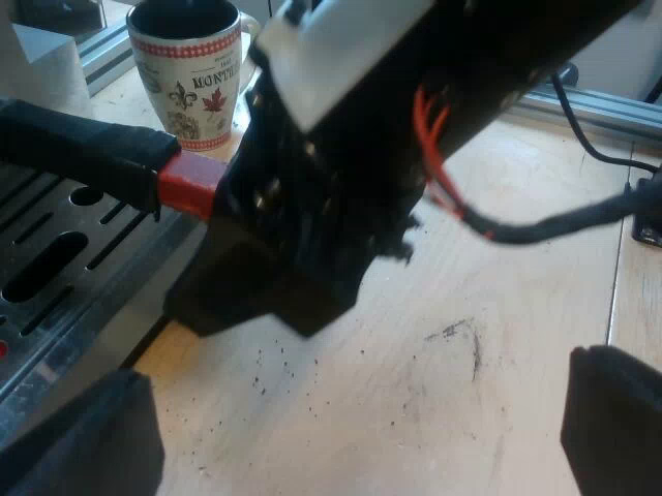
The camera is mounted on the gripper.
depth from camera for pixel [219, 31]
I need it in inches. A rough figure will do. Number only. 17
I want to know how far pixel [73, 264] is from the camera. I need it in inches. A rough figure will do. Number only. 13
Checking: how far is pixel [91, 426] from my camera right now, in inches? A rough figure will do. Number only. 4
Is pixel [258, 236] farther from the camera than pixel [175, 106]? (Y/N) N
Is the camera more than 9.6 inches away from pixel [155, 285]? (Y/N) Y
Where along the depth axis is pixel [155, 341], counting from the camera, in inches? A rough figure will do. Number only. 15
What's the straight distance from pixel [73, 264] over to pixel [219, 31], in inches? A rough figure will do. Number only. 8
